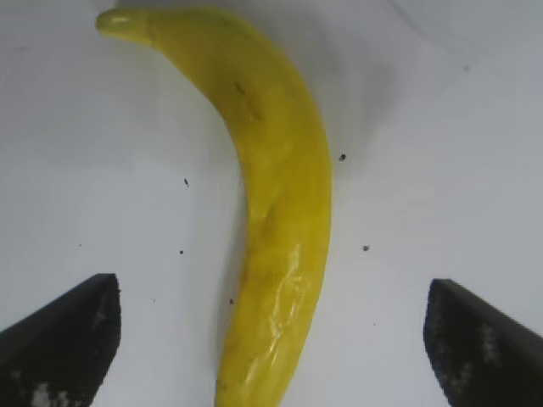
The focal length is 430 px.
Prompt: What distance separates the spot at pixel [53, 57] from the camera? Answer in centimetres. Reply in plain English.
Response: 15.8 cm.

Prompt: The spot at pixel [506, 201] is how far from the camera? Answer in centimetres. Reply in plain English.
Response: Around 17.1 cm.

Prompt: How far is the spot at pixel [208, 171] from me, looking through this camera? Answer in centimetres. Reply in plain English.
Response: Around 16.6 cm.

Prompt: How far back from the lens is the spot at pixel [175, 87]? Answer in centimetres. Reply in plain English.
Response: Depth: 16.1 cm.

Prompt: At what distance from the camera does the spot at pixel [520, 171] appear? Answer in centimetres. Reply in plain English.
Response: About 17.0 cm from the camera.

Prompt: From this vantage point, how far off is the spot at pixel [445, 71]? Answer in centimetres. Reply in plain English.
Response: The spot at pixel [445, 71] sits about 16.4 cm away.

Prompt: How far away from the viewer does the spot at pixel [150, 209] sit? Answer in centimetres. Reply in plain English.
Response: The depth is 16.5 cm.

